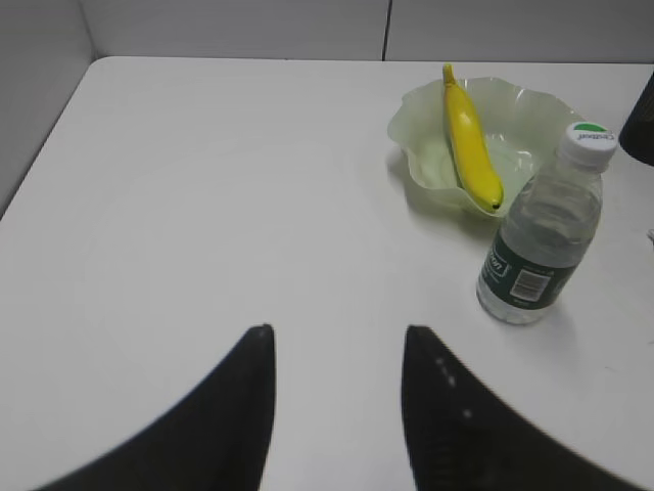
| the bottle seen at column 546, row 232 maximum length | 6.5 inches |
